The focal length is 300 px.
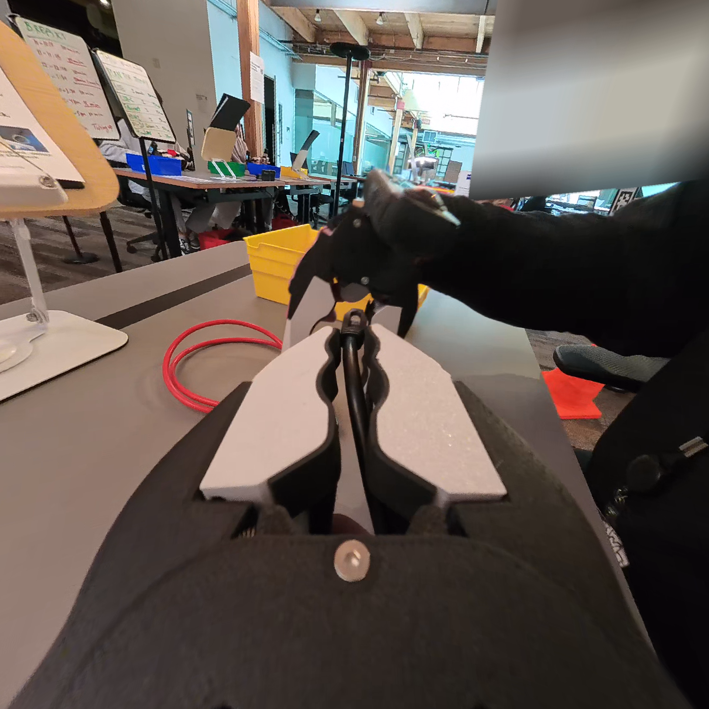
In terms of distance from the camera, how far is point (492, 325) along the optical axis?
0.56 metres

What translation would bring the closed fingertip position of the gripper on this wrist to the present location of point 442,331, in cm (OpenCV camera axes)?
(15.2, -2.9, 37.5)

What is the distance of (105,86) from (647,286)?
199.8cm

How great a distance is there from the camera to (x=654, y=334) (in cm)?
30.7

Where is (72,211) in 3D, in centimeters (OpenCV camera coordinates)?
(-28.6, -14.6, 30.2)

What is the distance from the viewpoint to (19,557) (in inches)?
7.15

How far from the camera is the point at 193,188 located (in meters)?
1.96

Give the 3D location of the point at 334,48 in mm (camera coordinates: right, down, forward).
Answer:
(-207, -3095, 3009)

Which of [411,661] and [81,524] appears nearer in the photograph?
[411,661]

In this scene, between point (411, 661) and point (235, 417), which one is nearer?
point (411, 661)

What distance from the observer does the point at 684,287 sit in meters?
0.28

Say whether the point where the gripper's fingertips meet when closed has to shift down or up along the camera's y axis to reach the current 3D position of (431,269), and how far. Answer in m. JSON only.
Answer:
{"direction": "up", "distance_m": 0.079}

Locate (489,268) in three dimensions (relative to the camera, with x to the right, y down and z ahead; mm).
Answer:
(134, -86, 295)

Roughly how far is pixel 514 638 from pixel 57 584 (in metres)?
0.25

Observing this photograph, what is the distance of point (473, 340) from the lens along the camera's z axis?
499 millimetres

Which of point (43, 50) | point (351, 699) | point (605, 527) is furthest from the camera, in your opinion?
point (43, 50)

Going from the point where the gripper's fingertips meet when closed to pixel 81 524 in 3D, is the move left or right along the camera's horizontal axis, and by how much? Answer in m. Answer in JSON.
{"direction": "left", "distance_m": 0.184}

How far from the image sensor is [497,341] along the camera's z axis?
0.51 m

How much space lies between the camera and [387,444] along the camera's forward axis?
7.3 centimetres

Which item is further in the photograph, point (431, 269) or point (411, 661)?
point (431, 269)

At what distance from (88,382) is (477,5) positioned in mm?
5013

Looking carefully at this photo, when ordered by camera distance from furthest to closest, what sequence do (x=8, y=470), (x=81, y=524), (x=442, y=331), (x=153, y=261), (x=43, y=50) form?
(x=153, y=261)
(x=43, y=50)
(x=442, y=331)
(x=8, y=470)
(x=81, y=524)

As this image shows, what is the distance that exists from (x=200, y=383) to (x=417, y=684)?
346 mm

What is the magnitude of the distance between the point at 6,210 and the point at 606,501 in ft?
1.97

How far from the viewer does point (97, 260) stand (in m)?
2.55

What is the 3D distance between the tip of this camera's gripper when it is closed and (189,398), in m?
0.24

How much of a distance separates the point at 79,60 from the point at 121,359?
157.7 centimetres
